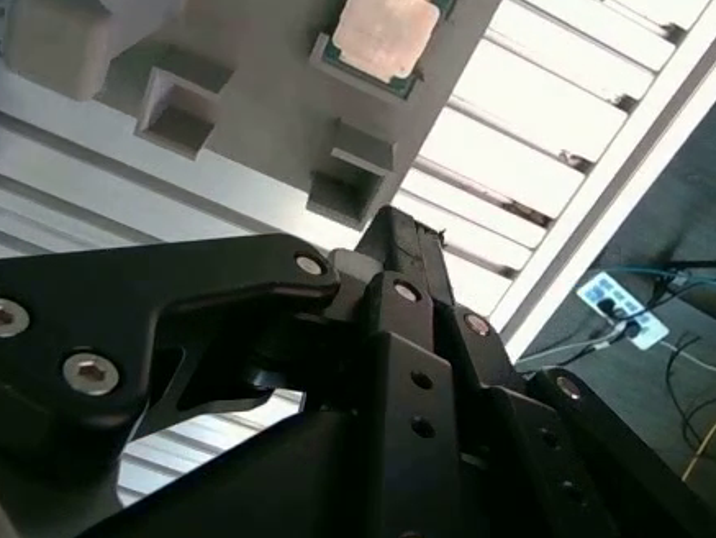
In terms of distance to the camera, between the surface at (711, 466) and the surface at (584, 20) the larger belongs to the surface at (711, 466).
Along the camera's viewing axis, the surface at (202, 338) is 97 mm out.
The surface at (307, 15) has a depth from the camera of 326 mm.
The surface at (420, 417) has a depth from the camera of 84 mm.
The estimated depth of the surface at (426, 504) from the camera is 70 mm.
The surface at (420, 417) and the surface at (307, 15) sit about 284 mm from each other.
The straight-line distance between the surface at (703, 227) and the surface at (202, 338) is 1390 mm.
